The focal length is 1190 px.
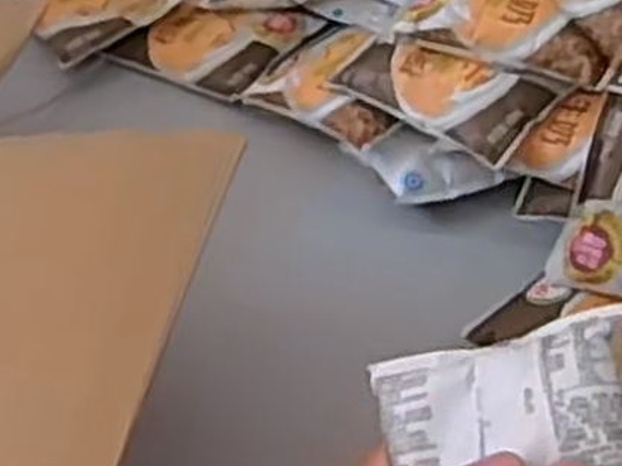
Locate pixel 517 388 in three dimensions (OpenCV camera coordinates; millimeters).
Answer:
(75, 57, 432)

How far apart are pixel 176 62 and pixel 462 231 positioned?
23.2 centimetres

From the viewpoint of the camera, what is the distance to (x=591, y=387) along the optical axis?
1.360ft

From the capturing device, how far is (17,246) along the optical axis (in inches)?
20.68

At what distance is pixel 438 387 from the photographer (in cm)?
44.9

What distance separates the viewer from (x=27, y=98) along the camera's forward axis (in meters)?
0.803

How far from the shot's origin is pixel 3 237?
526 millimetres

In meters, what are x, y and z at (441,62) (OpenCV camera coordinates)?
(0.070, -0.090, 0.651)

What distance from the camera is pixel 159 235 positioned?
1.743ft

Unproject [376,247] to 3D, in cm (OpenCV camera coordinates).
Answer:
(3.9, 1.0, 70.6)

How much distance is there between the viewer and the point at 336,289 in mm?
714

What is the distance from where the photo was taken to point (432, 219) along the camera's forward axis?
696mm

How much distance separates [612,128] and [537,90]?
6.3 centimetres

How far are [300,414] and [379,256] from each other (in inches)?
4.20

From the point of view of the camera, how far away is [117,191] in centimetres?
53.7
